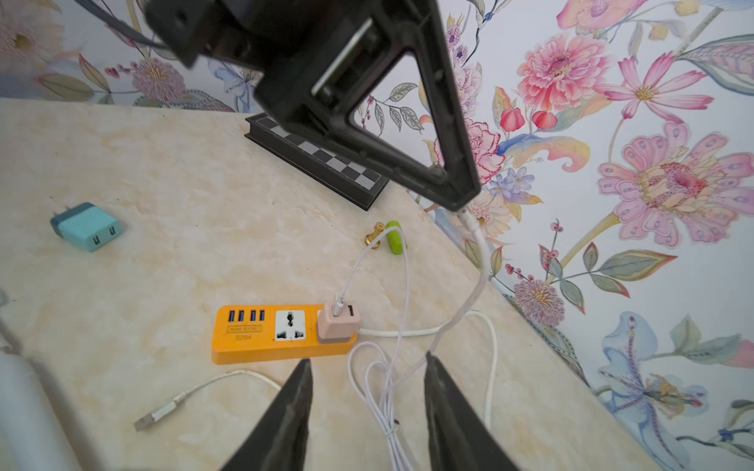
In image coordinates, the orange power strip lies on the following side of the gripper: left.
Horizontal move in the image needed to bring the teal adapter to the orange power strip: right.
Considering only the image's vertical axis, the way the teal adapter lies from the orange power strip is up.
